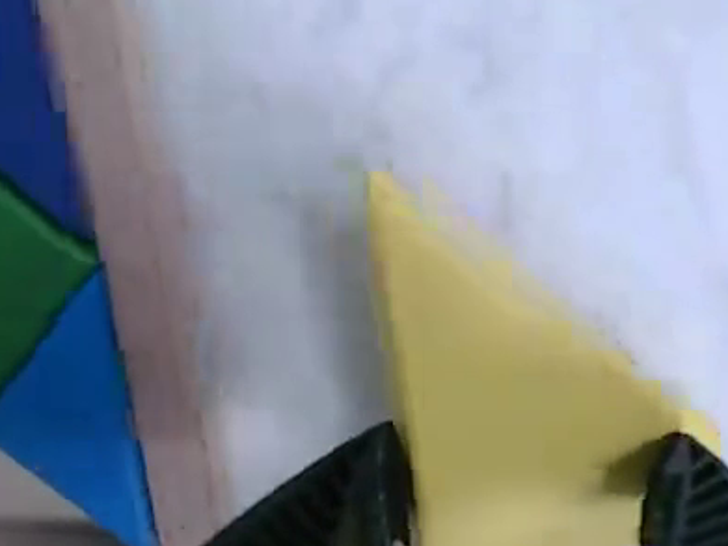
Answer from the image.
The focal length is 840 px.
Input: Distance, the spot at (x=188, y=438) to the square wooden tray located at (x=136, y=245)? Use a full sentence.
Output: The spot at (x=188, y=438) and the square wooden tray located at (x=136, y=245) sit about 1.2 inches from each other.
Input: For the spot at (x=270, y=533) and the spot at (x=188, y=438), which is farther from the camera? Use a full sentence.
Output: Comparing how far the spot at (x=270, y=533) and the spot at (x=188, y=438) are from the camera, the farther is the spot at (x=188, y=438).
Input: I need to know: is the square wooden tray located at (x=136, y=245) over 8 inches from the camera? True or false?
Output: false
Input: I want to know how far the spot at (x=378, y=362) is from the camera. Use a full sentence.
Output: The estimated depth of the spot at (x=378, y=362) from the camera is 5.0 inches.
